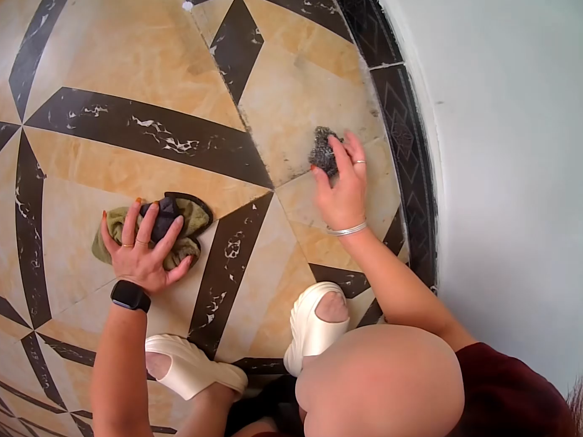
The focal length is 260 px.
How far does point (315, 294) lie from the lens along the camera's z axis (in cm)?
45.1

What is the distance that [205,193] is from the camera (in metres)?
0.35

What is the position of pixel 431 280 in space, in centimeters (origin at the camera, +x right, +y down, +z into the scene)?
(30.6, 13.3, 49.0)

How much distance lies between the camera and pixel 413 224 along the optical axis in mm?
477

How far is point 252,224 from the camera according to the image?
39.3cm

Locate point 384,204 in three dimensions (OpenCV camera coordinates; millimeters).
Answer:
(176, -27, 466)

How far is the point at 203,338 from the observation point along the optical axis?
0.44 m

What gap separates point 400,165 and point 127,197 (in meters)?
0.45

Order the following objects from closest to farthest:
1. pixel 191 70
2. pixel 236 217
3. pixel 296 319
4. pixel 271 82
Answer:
pixel 191 70, pixel 271 82, pixel 236 217, pixel 296 319

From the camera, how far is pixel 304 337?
468 millimetres

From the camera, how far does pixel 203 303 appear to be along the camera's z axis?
0.41 metres

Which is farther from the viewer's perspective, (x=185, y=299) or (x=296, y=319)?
(x=296, y=319)

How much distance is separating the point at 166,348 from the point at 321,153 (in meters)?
0.42

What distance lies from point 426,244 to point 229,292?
0.39 meters

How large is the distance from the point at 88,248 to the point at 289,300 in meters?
0.37

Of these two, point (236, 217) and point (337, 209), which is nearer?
point (337, 209)

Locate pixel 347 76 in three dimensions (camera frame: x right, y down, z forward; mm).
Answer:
(91, -224, 356)

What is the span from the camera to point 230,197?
0.37 meters

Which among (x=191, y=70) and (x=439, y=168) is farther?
(x=439, y=168)

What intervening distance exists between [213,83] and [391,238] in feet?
1.43

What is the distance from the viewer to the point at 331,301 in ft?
1.47

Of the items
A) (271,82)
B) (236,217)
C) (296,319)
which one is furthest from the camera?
(296,319)

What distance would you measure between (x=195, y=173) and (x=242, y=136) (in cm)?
8.1
